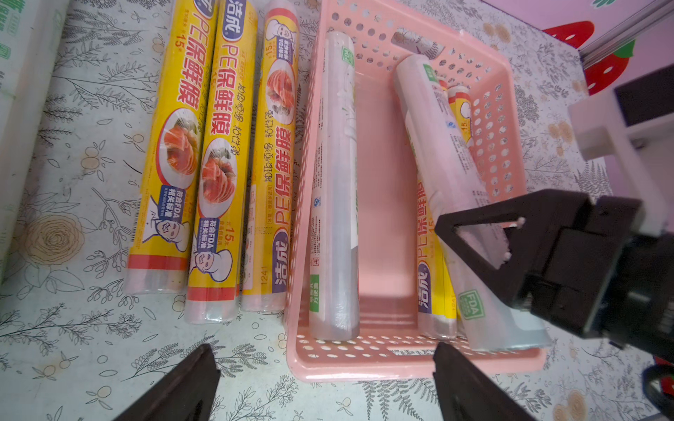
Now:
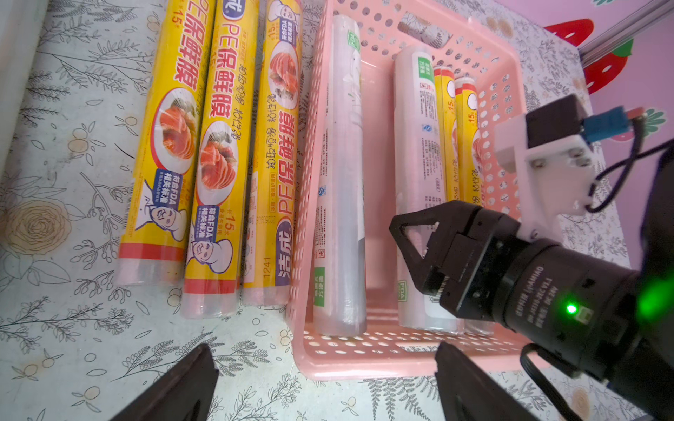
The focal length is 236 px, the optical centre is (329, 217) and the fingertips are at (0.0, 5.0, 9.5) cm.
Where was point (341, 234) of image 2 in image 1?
[334, 243]
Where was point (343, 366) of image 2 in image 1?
[334, 369]
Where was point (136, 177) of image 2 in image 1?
[143, 192]
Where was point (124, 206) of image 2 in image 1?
[132, 219]
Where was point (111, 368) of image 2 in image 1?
[121, 369]
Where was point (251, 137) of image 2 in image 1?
[250, 151]
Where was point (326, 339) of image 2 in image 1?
[320, 343]
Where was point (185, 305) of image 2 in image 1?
[188, 311]
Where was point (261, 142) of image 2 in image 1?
[259, 156]
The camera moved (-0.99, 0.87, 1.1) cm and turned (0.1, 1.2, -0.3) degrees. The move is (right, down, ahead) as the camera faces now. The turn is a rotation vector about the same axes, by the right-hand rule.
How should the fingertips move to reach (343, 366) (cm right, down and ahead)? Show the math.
In image 1: (334, 369)
Lens distortion: small
With the camera's turn undone = (334, 369) rotated by (-0.1, -1.2, 0.3) degrees = (328, 370)
Shift in x = 328 - 343 = -15 px
Pixels from centre = 328 - 329 = -1 px
Depth = (focal length * move right - pixels from centre * move ahead) / shift = (236 * (-0.99) - (-1) * 1.1) / (-15) = (-233.64 - (-1.1)) / (-15) = -232.54 / (-15) = 15.5 cm
Right of the camera ≈ 1.0 cm
Down from the camera ≈ 9.1 cm
Offset = (right, down, depth) - fingertips = (1.0, 9.1, 15.5) - (0.0, 5.0, 9.5) = (1.0, 4.1, 6.0) cm
Would the fingertips close on that exact spot? no
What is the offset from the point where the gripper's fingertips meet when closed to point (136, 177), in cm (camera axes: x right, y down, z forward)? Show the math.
In image 1: (143, 192)
Lens distortion: small, but non-square pixels can throw off triangulation
Depth by eye ≈ 17.0 cm
Right of the camera = (x - centre x) * depth / focal length = (136 - 329) * 17.0 / 236 = -13.9 cm
Down from the camera = (y - centre y) * depth / focal length = (177 - 217) * 17.0 / 236 = -2.9 cm
Offset = (right, down, depth) - fingertips = (-13.9, -2.9, 17.0) - (0.0, 5.0, 9.5) = (-13.9, -7.9, 7.5) cm
Would the fingertips close on that exact spot? no
